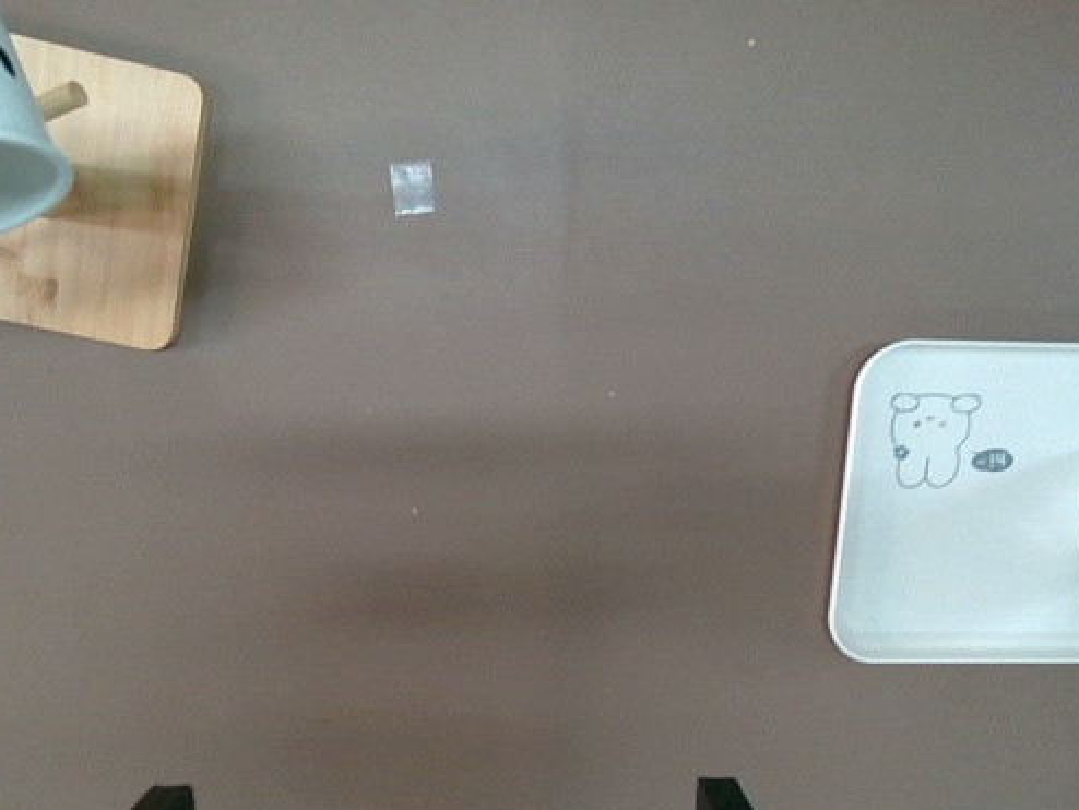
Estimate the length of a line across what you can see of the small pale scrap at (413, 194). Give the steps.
Actual size ≈ 3.1 cm
Edges: (411, 161), (415, 216)
Size in pixels = sqrt((415 - 411)^2 + (216 - 161)^2) = 55 px
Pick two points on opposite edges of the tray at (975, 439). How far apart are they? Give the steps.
Actual size ≈ 21.8 cm
Edges: (1012, 343), (1012, 660)
Size in pixels = 660 - 343 = 317 px
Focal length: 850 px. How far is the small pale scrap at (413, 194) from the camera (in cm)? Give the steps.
Depth = focal length * actual size / size in pixels = 850 * 3.1 / 55 = 47.9 cm
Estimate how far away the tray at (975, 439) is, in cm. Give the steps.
Depth = focal length * actual size / size in pixels = 850 * 21.8 / 317 = 58.5 cm
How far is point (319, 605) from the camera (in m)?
0.560
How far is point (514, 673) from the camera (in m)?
0.576
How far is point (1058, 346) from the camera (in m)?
0.534
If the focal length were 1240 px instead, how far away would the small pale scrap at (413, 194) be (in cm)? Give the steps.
Depth = focal length * actual size / size in pixels = 1240 * 3.1 / 55 = 69.9 cm
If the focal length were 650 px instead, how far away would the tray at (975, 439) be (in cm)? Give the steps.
Depth = focal length * actual size / size in pixels = 650 * 21.8 / 317 = 44.7 cm
